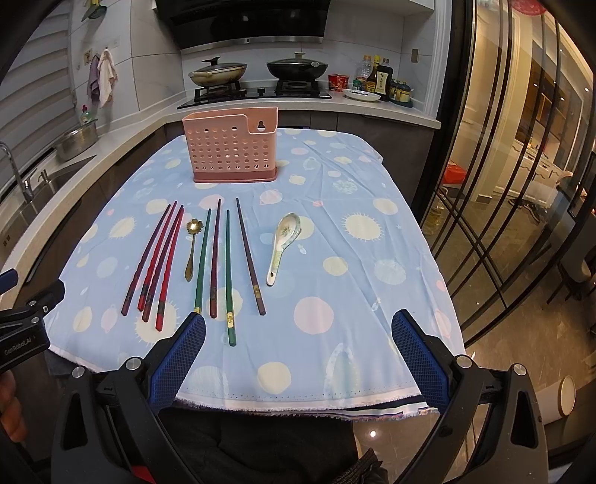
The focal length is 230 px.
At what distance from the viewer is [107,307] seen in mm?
237

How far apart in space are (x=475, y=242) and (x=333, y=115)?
837 mm

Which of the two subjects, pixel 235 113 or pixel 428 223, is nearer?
pixel 235 113

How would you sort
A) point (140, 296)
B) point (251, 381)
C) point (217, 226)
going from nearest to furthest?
point (251, 381) < point (140, 296) < point (217, 226)

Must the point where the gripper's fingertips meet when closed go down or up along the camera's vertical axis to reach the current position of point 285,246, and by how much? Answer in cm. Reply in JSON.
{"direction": "up", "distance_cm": 4.2}

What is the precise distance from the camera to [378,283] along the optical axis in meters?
0.293

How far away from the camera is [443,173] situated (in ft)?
3.258

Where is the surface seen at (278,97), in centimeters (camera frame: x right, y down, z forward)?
(-9.6, -70.6, 89.5)

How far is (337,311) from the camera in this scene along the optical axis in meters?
0.264

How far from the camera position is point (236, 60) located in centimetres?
105.5

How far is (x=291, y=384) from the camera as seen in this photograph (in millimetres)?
203

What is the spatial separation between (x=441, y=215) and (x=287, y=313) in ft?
4.065

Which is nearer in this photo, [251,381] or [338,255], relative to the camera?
[251,381]

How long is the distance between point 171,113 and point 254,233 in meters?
0.914

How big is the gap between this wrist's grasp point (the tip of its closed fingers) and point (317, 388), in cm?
12.5

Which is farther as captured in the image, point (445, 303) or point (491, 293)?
point (491, 293)

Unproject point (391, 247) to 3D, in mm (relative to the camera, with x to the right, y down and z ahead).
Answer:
(143, -5, 343)

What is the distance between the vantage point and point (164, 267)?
29.5cm

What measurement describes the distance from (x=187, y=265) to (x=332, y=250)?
20.9cm

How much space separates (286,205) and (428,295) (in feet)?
0.896

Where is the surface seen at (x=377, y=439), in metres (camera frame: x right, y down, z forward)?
(0.302, 0.740, 0.635)

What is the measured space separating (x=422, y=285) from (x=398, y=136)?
933 millimetres

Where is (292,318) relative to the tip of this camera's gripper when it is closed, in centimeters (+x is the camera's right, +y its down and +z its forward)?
(-1.0, 4.1, 12.6)

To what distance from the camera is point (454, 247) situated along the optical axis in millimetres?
962

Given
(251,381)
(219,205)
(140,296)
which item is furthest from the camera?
(219,205)

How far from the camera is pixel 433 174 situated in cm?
106.6

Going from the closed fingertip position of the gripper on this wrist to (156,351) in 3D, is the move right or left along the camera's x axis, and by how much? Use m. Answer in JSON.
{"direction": "left", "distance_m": 0.059}
